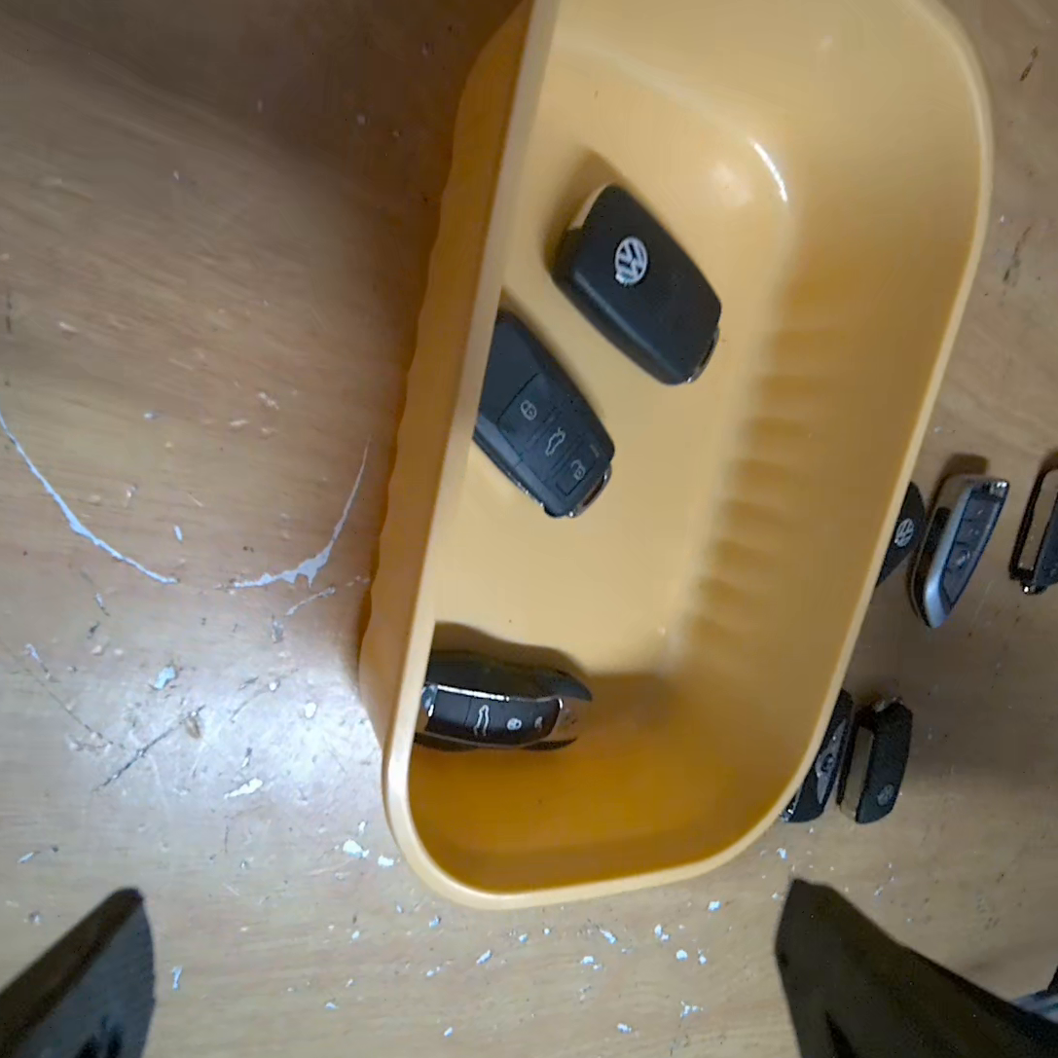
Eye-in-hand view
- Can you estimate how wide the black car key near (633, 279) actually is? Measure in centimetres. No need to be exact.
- 4 cm
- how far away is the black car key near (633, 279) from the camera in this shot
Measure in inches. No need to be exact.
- 8 in
